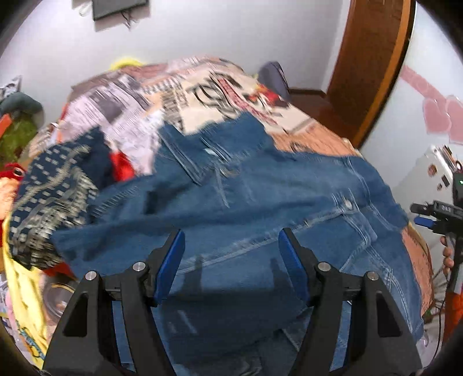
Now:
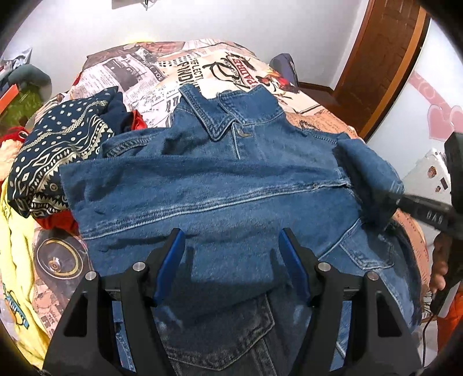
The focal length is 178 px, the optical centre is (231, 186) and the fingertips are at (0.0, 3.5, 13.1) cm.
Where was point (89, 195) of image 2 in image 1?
[83, 256]
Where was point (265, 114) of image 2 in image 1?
[251, 146]
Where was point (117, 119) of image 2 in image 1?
[101, 169]
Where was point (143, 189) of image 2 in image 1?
[131, 249]
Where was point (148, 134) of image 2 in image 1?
[131, 185]
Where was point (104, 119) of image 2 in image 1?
[88, 171]
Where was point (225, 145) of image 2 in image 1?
[210, 187]
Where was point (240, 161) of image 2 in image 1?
[225, 209]
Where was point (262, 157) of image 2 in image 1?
[250, 197]
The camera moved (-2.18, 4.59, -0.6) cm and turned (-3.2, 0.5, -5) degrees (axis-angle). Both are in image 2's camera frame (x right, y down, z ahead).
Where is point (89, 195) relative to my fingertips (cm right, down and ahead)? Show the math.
In image 1: (83, 256)
Lens distortion: too large to triangulate
Estimated depth: about 13.7 cm
Right of the camera: about -14.4 cm
Down from the camera: about 1.0 cm
Offset = (right, down, depth) - fingertips = (-14.4, 1.0, 13.7) - (0.0, 3.5, 13.1) = (-14.4, -2.5, 0.6) cm
Between the fingers? no
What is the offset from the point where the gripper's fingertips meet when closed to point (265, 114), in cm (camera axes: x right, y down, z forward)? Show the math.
In image 1: (251, 146)
Lens distortion: too large to triangulate
Estimated depth: about 29.4 cm
Right of the camera: about 6.0 cm
Down from the camera: about -12.7 cm
Offset = (right, down, depth) - fingertips = (6.0, -12.7, 29.4) - (0.0, 3.5, 13.1) = (6.0, -16.2, 16.3) cm
Between the fingers? no
